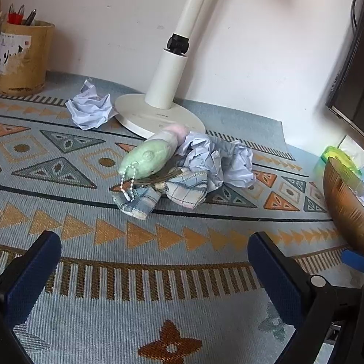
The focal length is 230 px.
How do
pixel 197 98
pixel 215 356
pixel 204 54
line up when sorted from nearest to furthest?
pixel 215 356
pixel 204 54
pixel 197 98

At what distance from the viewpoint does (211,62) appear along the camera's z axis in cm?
40.7

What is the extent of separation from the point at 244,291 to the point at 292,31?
0.514m

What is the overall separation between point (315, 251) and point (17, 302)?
31.8cm

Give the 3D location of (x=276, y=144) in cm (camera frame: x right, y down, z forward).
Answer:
(23.7, -8.8, 51.5)

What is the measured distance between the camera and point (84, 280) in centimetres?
13.2

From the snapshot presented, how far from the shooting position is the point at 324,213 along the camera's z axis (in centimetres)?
35.4

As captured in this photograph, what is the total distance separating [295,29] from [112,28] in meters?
0.400

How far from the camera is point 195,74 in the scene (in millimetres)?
418

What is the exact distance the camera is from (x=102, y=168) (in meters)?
0.226

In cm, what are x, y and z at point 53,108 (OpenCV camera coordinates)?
(-18.8, -10.9, 27.9)

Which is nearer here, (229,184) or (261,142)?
(229,184)

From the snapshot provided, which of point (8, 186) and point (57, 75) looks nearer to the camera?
point (8, 186)

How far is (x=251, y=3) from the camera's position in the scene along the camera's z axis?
33.1 cm

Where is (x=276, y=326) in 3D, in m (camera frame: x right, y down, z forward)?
(0.087, 0.127, 0.156)

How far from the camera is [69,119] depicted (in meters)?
0.271

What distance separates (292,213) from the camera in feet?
1.015

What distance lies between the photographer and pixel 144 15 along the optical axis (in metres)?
0.317

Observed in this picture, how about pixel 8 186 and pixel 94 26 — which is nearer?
pixel 8 186

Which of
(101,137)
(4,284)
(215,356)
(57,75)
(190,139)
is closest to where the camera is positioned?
(4,284)

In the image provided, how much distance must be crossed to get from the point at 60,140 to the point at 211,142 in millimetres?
176

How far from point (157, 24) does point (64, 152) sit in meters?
0.292

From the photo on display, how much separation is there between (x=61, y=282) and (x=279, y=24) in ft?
1.835
